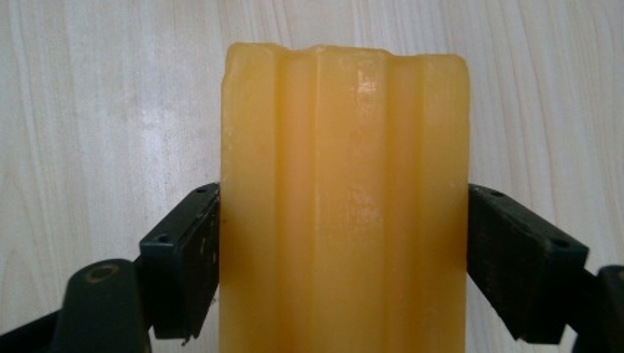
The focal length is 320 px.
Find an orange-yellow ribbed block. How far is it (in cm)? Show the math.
Location: (345, 116)
Opposite edges: (221, 198), (466, 202)
Size in pixels = sqrt((466 - 221)**2 + (202 - 198)**2) = 245 px
Physical size ~ 6.6 cm
Depth = focal length * physical size / size in pixels = 320 * 6.6 / 245 = 8.6 cm
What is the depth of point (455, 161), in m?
0.086
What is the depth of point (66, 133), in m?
0.169
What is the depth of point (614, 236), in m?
0.190
